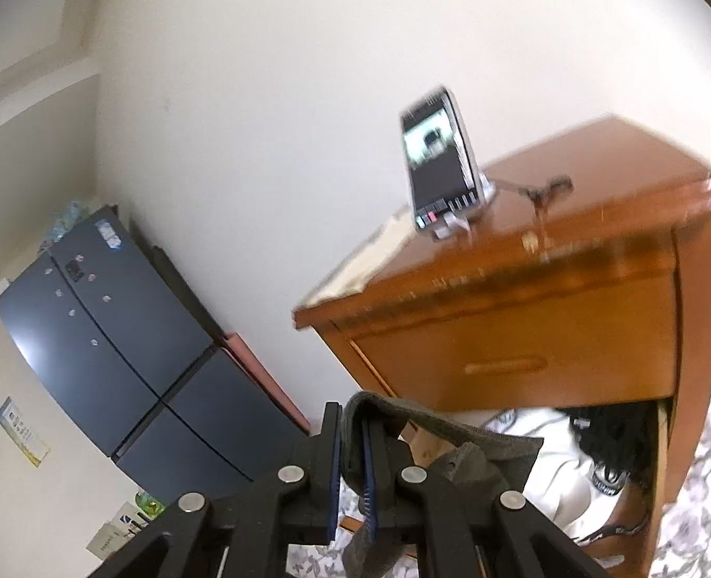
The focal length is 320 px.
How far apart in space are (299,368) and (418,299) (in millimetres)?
1305

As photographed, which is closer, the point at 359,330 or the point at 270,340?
the point at 359,330

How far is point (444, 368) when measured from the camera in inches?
14.23

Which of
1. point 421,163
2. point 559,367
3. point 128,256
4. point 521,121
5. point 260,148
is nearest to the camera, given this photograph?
point 559,367

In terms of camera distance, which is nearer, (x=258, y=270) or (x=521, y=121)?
(x=521, y=121)

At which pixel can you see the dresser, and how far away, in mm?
(525, 324), 267 mm

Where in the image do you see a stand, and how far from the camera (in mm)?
(451, 224), 275 mm

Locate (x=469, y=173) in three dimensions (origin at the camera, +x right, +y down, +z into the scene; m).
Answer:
(0.101, -0.106, 0.264)

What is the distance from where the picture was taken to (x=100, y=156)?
1.325 meters

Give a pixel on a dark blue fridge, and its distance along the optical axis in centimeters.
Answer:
(122, 335), 121.2 centimeters

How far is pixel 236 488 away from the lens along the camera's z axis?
1.355 metres

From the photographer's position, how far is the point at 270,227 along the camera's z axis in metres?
1.010

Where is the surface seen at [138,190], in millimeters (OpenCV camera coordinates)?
(-1088, -535, 1314)

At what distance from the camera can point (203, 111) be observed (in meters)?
0.830

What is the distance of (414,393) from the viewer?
42.8 cm

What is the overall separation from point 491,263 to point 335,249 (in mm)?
723

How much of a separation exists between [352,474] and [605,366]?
27.6 cm

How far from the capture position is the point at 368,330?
39.2cm

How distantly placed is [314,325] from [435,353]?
17.0 centimetres

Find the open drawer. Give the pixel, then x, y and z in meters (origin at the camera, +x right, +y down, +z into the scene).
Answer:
(603, 481), at (0.276, 0.198, 0.223)

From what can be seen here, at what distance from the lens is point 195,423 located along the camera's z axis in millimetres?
1337
